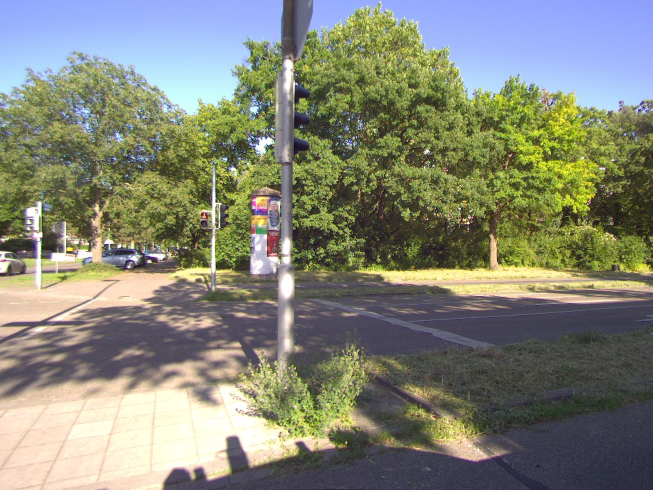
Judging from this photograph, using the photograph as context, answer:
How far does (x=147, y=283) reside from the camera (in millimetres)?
16393

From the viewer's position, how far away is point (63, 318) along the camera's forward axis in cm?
886

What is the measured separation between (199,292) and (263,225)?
18.2 feet

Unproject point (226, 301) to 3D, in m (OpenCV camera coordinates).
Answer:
(-3.13, 1.69, 12.65)

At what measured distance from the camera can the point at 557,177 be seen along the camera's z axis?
24575 millimetres

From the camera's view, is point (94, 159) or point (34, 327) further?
point (94, 159)

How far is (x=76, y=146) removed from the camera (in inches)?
774

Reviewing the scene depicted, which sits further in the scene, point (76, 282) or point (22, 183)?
point (22, 183)

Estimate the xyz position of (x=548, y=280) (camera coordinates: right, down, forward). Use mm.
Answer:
(11314, 1754, 20176)

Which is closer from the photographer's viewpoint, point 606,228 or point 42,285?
point 42,285

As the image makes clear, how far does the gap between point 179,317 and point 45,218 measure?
14325 mm

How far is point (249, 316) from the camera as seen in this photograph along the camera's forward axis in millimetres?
9329

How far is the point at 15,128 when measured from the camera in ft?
61.0

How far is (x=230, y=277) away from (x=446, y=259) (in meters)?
20.4

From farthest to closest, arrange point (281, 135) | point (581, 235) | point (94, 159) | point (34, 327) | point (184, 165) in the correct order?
point (581, 235), point (184, 165), point (94, 159), point (34, 327), point (281, 135)

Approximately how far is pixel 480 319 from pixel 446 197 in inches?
502

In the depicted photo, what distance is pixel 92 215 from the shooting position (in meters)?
22.8

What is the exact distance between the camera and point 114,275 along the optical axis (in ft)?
68.7

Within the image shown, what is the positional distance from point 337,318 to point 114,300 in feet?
24.2

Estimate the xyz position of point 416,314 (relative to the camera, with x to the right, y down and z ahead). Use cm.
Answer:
(219, 161, 964)

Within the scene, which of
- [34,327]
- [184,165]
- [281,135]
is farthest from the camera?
[184,165]

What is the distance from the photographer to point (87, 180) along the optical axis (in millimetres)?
22159

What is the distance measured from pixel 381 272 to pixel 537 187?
405 inches
